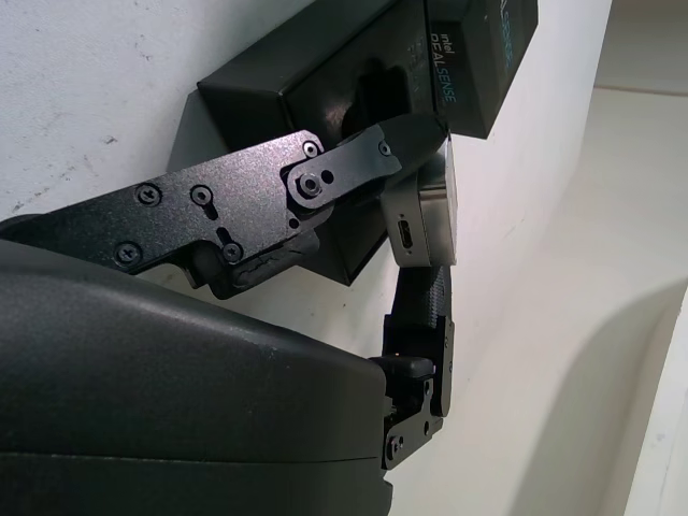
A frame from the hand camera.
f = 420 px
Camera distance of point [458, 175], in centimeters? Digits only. 34.9
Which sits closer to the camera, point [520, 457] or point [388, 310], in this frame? point [388, 310]
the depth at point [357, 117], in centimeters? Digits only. 14.7
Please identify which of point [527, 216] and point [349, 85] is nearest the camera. point [349, 85]
